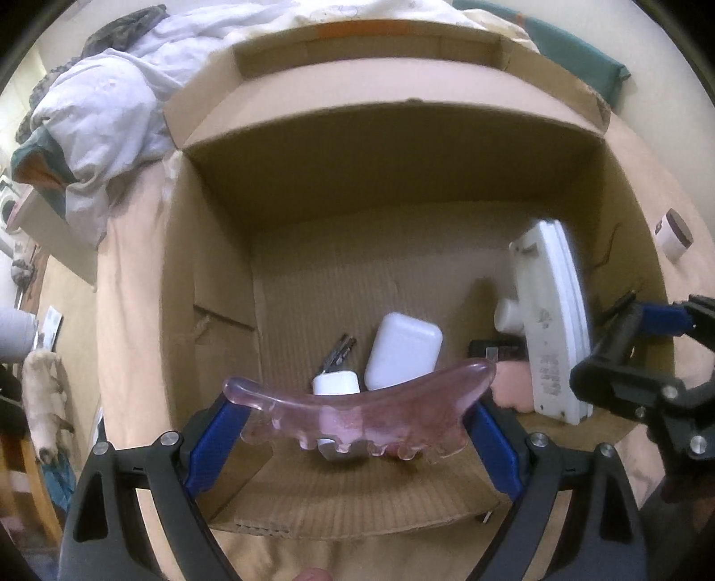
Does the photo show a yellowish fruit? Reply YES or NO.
NO
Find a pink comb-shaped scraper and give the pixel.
[362, 413]
